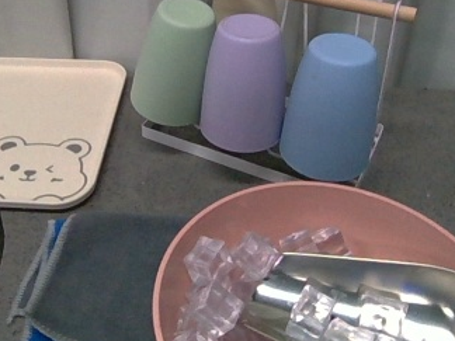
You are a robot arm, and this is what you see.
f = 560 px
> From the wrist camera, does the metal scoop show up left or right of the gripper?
right
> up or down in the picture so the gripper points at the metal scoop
down
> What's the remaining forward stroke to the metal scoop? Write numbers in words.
twelve centimetres
